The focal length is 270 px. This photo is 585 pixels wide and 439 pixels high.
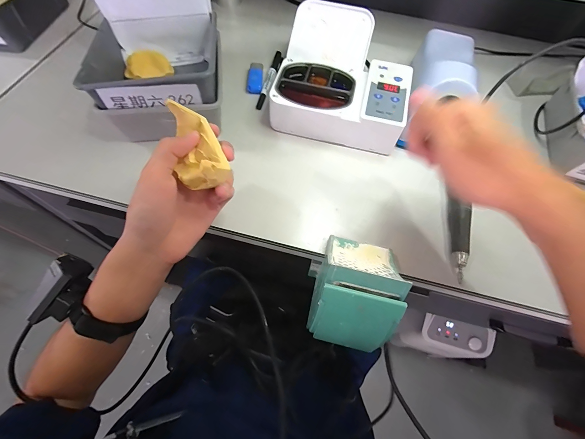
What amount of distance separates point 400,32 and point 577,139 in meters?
0.404

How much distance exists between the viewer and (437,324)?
814 millimetres

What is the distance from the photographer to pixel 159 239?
0.821 ft

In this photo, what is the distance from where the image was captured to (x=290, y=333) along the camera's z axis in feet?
1.317

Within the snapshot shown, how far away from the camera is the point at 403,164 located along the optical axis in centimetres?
38.3

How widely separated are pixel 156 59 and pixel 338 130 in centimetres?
29.9

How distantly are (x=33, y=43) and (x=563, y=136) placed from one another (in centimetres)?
86.5

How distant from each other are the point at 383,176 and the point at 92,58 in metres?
0.401

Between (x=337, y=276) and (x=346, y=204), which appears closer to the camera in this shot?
(x=337, y=276)

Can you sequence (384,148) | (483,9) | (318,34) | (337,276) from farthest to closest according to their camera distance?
(483,9) > (318,34) > (384,148) > (337,276)

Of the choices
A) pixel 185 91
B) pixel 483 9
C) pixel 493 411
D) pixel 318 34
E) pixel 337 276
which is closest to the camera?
pixel 337 276

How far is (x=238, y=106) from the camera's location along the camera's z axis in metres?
0.424

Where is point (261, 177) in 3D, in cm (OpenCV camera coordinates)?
(-4.2, -5.6, 36.3)

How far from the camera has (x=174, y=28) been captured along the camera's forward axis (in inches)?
15.81

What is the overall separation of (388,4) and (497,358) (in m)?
1.201

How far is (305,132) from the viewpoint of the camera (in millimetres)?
395

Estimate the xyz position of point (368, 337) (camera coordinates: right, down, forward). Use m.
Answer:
(0.075, 0.117, 0.267)

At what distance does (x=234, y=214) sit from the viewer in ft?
1.090

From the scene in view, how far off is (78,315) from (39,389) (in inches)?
4.24

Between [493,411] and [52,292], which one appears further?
[493,411]

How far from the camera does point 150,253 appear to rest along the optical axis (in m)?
0.252

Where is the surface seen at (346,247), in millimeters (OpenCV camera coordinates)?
(63, 32, 316)

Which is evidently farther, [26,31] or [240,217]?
[26,31]
